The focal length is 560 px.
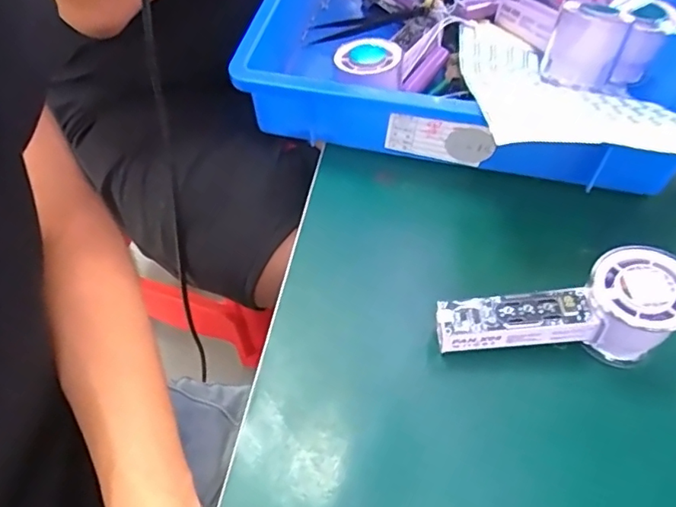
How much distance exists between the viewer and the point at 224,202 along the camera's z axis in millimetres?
539

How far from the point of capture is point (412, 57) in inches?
20.42

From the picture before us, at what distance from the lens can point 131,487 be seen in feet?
0.940

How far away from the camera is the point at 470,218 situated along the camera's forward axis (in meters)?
0.457

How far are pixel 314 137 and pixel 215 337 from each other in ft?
2.261

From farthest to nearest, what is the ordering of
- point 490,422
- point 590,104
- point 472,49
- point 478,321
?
point 472,49
point 590,104
point 490,422
point 478,321

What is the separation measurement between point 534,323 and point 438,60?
0.297m

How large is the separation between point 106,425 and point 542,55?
49.8 centimetres

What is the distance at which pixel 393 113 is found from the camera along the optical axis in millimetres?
441

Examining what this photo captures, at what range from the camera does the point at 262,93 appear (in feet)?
1.480

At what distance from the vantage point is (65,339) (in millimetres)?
315

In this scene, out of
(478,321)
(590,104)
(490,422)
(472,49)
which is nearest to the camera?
(478,321)

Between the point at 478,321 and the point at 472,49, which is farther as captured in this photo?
the point at 472,49

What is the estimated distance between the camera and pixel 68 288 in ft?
1.049

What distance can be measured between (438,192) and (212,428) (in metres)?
0.286

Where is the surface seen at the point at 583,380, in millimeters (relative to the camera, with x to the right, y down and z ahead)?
(163, 85, 383)

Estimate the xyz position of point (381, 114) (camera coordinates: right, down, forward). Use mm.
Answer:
(34, -109, 438)

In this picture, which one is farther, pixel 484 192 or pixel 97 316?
pixel 484 192

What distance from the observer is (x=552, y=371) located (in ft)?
1.288

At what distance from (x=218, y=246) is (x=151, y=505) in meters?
0.296

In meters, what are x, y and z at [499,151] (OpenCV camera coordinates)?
(0.128, -0.081, 0.452)

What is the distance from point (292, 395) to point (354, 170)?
0.681ft

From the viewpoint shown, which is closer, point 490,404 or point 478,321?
point 478,321
